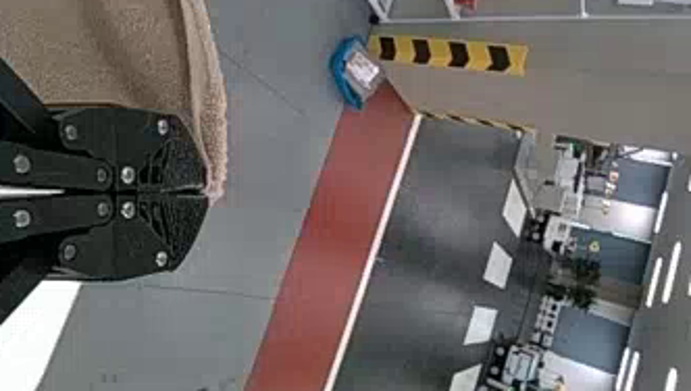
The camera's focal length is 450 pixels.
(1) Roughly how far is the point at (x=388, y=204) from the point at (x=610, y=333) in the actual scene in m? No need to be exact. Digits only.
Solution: 11.3
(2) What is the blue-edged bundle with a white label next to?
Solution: It is next to the yellow and black striped strip, at the end of the red floor strip.
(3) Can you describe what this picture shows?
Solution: A black gripper holds a tan cloth in a large indoor space with a grey floor, a red strip and a dark lane with white dashes, seen at a tilted angle.
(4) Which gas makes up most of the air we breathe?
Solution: Nitrogen
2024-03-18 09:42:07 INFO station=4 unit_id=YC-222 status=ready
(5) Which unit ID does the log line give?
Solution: The unit ID is YC-222.
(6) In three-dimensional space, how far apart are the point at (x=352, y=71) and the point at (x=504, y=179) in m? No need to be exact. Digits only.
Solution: 4.4
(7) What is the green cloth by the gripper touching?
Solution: The cloth is tan rather than green, and it is touching the black gripper.
